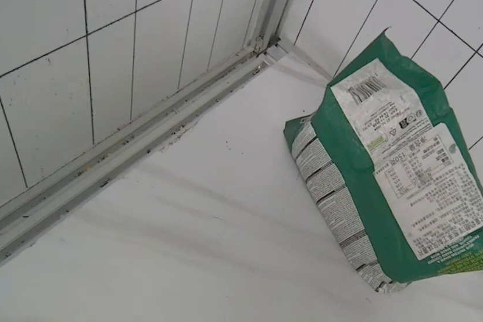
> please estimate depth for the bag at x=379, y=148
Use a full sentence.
Seen from the camera, the bag at x=379, y=148 lies at a depth of 371 mm.
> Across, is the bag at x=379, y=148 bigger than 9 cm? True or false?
true
